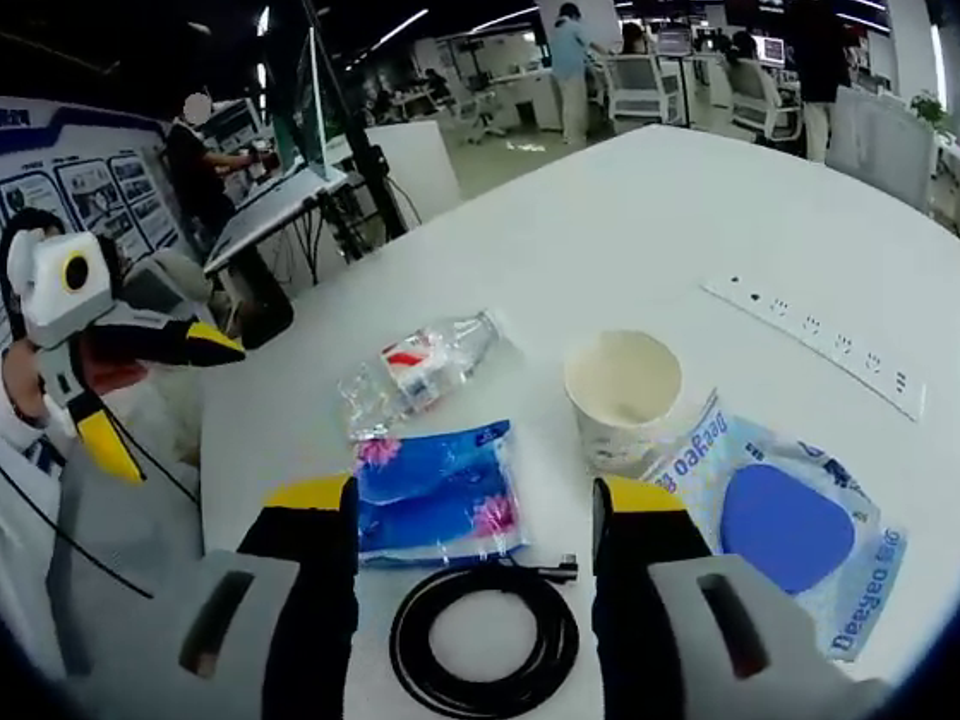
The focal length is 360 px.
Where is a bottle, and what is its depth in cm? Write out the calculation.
Pixel: (417, 371)
Endpoints: (348, 413), (495, 325)
Apparent size = √((495 - 348)² + (413 - 325)²) = 171 px
True size ≈ 14.5 cm
Depth = focal length · true size / apparent size = 360 · 14.5 / 171 = 30.5 cm
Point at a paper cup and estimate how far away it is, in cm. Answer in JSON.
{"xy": [623, 381], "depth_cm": 22.1}
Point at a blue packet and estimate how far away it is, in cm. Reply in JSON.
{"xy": [726, 444], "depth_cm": 18.8}
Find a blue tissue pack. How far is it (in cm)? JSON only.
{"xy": [755, 487], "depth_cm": 15.5}
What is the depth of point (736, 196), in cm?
43.2
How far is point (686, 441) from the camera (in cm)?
19.3
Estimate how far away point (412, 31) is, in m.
3.943
